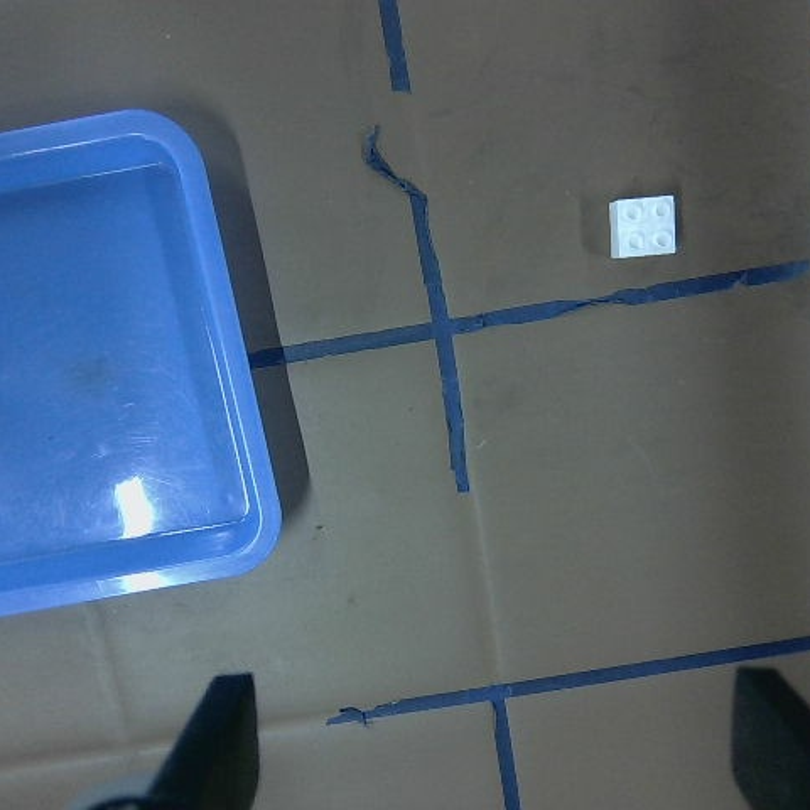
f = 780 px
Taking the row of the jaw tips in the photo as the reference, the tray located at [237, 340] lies above it.
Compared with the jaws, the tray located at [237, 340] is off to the left.
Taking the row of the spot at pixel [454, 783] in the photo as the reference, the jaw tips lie above it.
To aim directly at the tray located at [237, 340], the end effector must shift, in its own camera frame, up.
